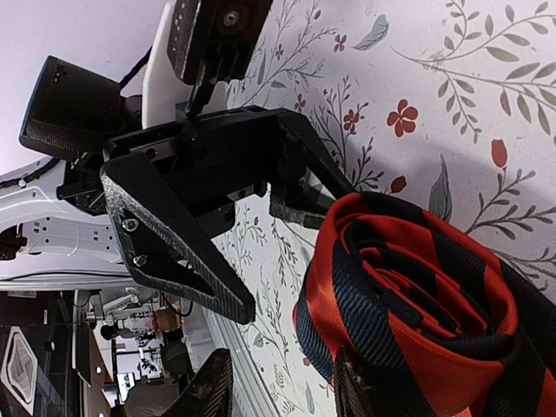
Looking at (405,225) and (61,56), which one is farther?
(61,56)

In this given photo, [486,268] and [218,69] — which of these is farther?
[218,69]

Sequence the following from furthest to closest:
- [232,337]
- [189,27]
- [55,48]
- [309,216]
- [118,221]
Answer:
[55,48] > [232,337] > [309,216] > [118,221] > [189,27]

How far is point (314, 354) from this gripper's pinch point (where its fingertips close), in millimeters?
14

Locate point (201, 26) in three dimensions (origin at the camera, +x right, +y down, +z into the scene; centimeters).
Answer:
(-2.9, -6.7, 9.4)

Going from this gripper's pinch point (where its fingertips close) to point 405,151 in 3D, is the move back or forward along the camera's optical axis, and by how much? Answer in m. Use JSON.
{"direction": "forward", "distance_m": 0.025}

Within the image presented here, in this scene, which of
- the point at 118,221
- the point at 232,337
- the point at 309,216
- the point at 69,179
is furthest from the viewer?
the point at 232,337

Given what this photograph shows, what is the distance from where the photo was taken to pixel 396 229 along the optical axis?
0.320 ft

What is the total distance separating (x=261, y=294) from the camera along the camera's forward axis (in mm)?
269

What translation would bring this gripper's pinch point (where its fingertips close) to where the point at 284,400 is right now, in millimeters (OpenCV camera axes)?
(3, 126, 139)

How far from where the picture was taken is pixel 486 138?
0.275 ft

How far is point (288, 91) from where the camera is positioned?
0.210 m

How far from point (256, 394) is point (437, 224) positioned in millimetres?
301

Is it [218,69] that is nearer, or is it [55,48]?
[218,69]

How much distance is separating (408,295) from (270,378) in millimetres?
232

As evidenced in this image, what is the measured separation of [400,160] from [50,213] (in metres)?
0.308

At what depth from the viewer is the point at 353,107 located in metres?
0.148

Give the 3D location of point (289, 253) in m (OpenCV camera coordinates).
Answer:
(0.008, 0.034, 0.216)

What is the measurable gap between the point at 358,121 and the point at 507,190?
0.085 meters

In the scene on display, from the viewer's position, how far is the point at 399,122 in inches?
4.74

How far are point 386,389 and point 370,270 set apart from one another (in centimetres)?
3.5

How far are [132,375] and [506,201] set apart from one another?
4.211 m

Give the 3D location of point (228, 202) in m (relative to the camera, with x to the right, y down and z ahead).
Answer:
(-0.029, -0.002, 0.168)

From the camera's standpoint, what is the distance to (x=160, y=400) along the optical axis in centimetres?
200.2

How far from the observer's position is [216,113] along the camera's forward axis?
158mm

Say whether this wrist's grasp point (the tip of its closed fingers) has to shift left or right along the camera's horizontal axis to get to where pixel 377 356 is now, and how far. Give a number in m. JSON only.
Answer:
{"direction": "right", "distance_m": 0.025}

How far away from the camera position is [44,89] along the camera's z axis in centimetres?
12.7
